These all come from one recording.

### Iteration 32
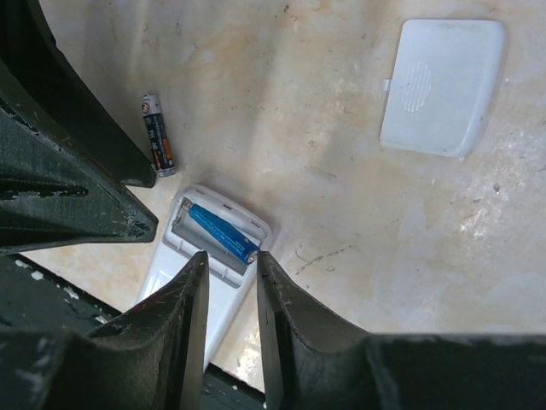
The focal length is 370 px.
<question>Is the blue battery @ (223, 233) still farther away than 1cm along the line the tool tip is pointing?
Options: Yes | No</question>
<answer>Yes</answer>

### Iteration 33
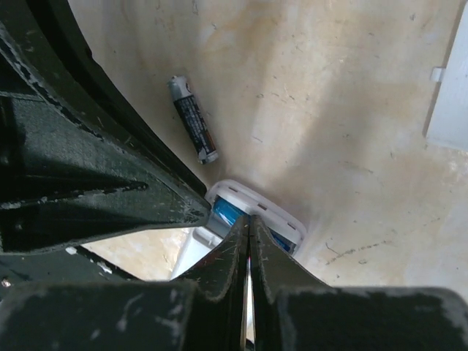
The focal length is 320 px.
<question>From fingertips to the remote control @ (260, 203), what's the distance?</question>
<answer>1cm</answer>
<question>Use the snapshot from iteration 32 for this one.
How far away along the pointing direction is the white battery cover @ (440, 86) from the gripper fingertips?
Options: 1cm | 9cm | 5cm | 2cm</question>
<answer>5cm</answer>

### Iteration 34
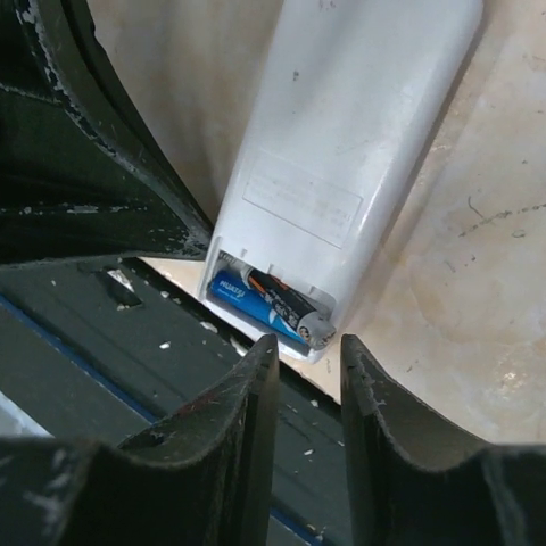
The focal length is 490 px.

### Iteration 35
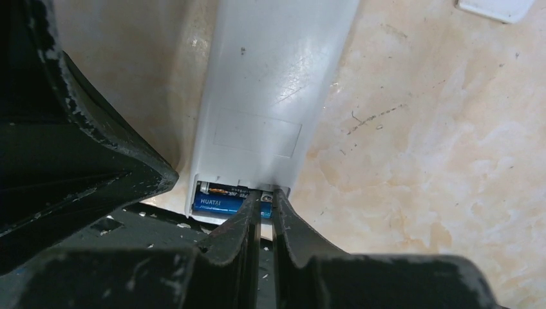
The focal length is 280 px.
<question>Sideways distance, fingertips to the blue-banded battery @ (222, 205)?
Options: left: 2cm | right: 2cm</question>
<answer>left: 2cm</answer>

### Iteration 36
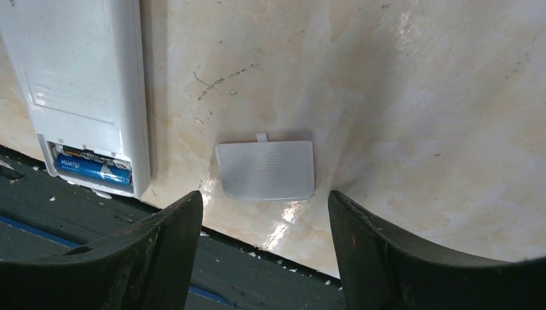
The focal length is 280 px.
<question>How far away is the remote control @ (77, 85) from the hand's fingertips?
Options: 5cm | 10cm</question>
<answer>10cm</answer>
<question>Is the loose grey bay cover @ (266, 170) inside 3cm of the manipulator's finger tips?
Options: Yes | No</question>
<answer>Yes</answer>
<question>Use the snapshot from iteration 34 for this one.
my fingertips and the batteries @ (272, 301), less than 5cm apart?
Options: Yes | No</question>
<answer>Yes</answer>
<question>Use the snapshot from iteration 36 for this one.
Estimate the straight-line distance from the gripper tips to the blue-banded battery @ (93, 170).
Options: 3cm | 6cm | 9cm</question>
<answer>9cm</answer>
